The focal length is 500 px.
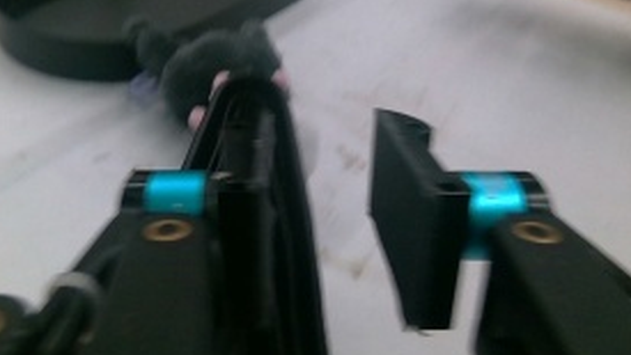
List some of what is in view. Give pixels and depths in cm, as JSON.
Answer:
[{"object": "tray", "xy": [56, 46], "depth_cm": 27.4}, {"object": "toy", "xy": [216, 56], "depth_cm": 24.5}]

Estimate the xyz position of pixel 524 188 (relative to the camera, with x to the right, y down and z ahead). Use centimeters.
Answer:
(3.5, 0.2, 8.7)

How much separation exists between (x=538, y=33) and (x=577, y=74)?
67 mm

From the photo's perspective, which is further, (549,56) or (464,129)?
(549,56)

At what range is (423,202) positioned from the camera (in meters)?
0.086

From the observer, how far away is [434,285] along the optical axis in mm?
88

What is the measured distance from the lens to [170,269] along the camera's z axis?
0.209 feet

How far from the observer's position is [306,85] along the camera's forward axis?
0.331 meters

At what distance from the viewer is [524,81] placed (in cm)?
38.7

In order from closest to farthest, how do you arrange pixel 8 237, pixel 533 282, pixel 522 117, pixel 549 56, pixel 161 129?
pixel 533 282, pixel 8 237, pixel 161 129, pixel 522 117, pixel 549 56

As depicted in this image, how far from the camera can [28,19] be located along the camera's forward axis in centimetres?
33.2

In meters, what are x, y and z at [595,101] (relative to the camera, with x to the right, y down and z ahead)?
(0.206, -0.057, 0.381)

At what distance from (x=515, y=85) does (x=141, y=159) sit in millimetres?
276

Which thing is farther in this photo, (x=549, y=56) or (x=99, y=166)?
(x=549, y=56)

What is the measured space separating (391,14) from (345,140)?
19.4 cm

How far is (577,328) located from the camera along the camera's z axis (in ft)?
0.193

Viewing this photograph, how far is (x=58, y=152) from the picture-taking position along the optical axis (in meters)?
0.247

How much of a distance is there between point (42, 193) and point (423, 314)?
201mm
